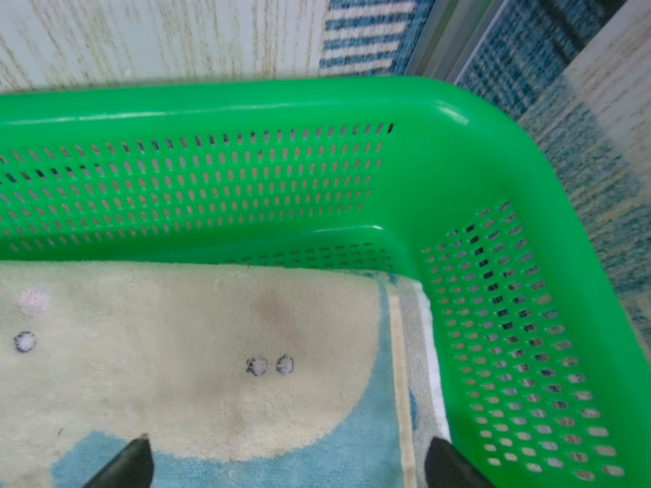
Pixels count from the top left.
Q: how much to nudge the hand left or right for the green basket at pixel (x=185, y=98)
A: Left: 5 centimetres
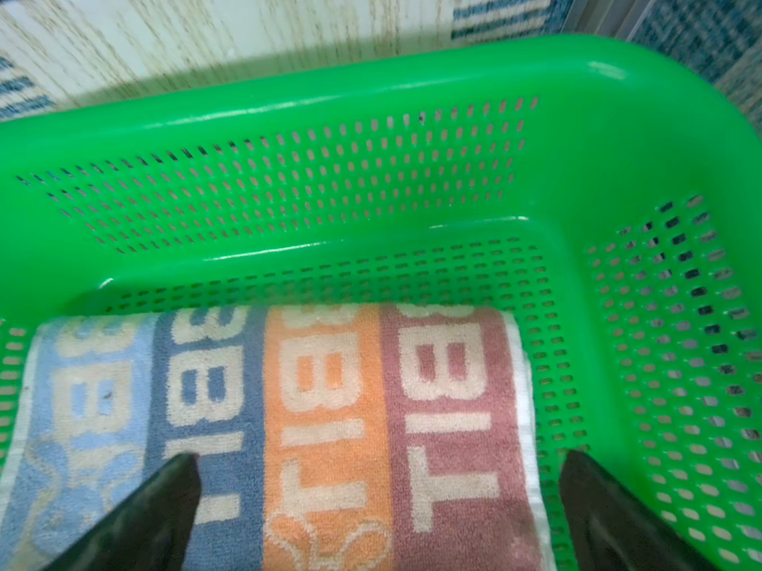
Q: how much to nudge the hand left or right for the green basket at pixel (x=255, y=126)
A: Left: 5 centimetres
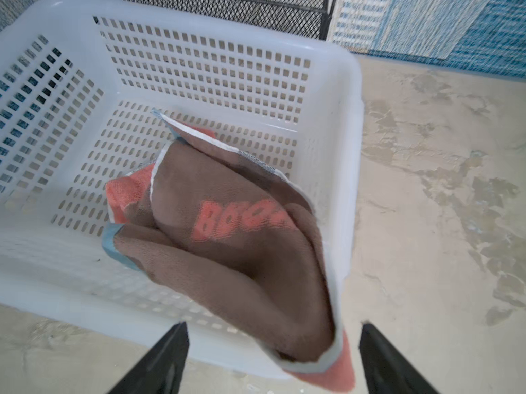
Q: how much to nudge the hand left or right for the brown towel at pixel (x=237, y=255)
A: Left: 3 centimetres
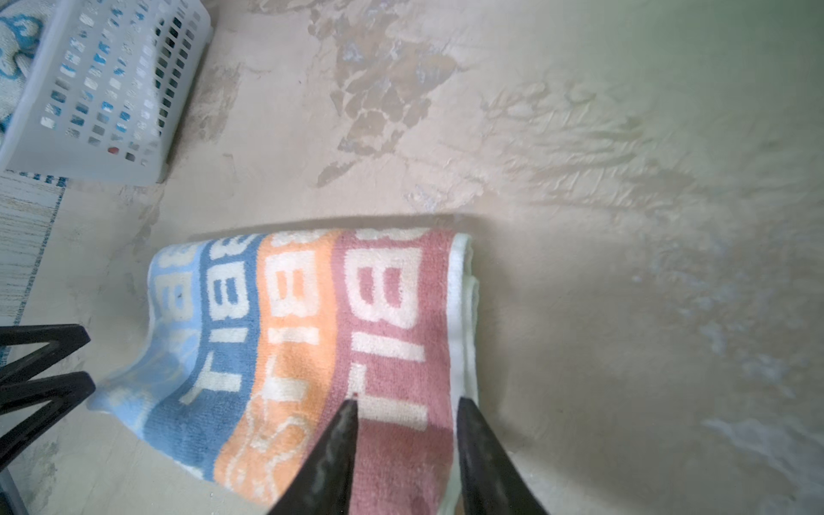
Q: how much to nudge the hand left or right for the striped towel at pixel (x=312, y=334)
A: Left: 5 centimetres
